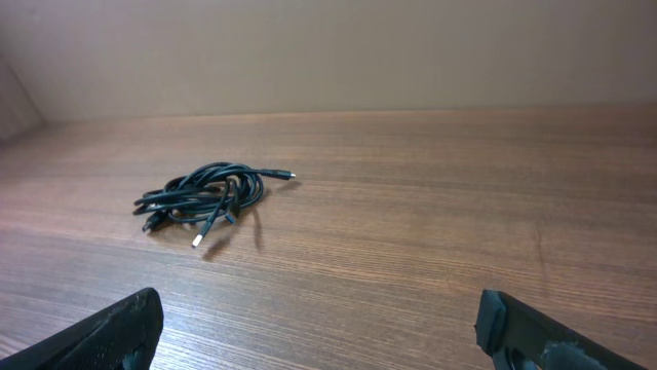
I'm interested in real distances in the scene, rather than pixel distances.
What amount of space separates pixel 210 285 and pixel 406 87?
1.453 ft

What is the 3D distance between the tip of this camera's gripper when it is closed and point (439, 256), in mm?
239

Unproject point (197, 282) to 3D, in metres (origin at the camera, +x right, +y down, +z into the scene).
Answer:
(-0.125, 0.096, 0.325)

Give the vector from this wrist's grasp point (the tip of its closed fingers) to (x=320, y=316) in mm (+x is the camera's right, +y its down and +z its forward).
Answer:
(-3, 74, 179)

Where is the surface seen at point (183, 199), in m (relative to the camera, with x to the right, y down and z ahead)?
(-0.171, 0.019, 0.401)

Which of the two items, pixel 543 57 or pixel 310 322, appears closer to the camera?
pixel 310 322

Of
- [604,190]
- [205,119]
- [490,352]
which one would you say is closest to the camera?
[490,352]

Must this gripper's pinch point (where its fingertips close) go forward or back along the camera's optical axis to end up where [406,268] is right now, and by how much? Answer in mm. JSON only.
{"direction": "forward", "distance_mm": 206}

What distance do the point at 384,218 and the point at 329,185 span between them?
9.6 cm

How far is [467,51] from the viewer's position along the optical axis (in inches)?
20.31

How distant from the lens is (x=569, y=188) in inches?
14.00

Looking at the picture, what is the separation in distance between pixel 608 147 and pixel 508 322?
45.0 centimetres

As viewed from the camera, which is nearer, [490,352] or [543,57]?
[490,352]

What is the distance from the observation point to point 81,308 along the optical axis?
31.9 cm

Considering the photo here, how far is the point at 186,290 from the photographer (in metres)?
0.318

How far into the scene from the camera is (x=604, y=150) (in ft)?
1.317

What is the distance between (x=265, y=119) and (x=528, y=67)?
456mm

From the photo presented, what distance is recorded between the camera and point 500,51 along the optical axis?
0.503 m

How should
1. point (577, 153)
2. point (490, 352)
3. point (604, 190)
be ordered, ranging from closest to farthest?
point (490, 352), point (604, 190), point (577, 153)

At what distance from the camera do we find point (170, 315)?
0.297m

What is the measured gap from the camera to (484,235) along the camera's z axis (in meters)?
0.319

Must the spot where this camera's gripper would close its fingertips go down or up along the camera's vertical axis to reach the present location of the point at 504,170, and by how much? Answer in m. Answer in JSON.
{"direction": "up", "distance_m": 0.052}

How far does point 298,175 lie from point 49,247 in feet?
1.059

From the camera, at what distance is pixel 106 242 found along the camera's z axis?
402 mm

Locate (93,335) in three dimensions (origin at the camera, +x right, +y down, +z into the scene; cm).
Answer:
(-4.7, 3.1, 6.7)

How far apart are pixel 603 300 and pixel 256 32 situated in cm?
59.9

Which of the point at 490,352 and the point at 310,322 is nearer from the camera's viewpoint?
the point at 490,352
